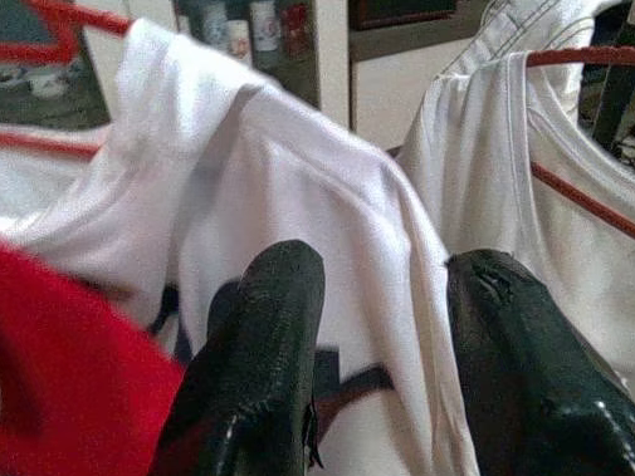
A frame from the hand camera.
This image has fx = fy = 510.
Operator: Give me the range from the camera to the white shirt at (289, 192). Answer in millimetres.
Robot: 200 millimetres
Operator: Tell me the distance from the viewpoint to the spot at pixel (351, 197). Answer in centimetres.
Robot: 19.5 centimetres
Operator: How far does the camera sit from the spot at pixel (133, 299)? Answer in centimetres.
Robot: 22.9 centimetres
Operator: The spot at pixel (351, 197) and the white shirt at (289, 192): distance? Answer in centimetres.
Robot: 2.4 centimetres
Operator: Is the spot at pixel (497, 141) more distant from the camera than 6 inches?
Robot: yep
